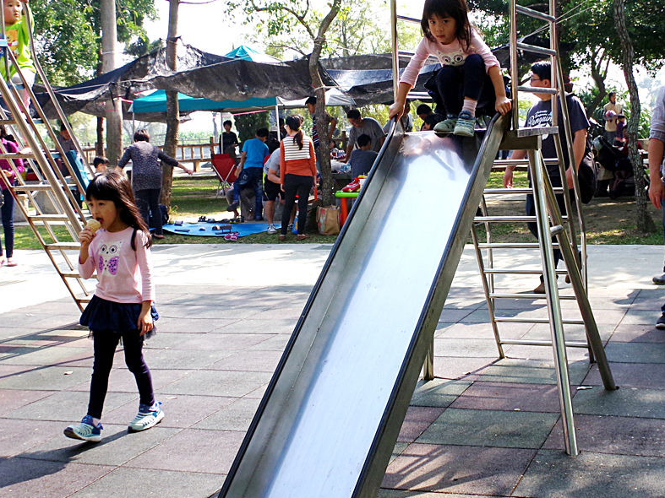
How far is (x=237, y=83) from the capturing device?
17.1 meters

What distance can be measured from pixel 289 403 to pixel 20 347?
14.7 feet

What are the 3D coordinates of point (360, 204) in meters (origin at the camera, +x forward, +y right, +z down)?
(4.43, 0.13, -0.21)

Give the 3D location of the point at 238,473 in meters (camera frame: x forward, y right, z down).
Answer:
(3.33, -0.34, 0.82)

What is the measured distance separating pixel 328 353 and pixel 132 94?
14.8 meters

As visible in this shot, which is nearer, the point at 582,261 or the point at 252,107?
the point at 582,261

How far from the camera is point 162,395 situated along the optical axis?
227 inches

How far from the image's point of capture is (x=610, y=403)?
202 inches

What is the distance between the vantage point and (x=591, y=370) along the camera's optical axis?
19.3 ft

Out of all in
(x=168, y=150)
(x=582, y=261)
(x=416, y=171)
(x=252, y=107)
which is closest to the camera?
(x=416, y=171)

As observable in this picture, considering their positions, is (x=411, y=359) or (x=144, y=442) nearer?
(x=411, y=359)

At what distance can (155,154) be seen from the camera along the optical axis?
47.3ft

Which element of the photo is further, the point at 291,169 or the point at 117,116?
the point at 117,116

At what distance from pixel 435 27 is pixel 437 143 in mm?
597

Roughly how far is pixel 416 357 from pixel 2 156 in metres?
5.25

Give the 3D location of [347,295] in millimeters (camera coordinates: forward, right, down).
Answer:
(4039, 65, 202)

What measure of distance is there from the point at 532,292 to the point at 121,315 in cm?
217

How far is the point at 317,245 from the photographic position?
13.2m

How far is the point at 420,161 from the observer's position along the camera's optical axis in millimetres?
4749

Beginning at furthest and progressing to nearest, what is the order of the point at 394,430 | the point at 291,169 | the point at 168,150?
the point at 168,150 > the point at 291,169 > the point at 394,430

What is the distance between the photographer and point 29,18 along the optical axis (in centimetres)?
724

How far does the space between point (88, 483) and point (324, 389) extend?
4.66ft

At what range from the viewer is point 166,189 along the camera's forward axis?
19.1 metres
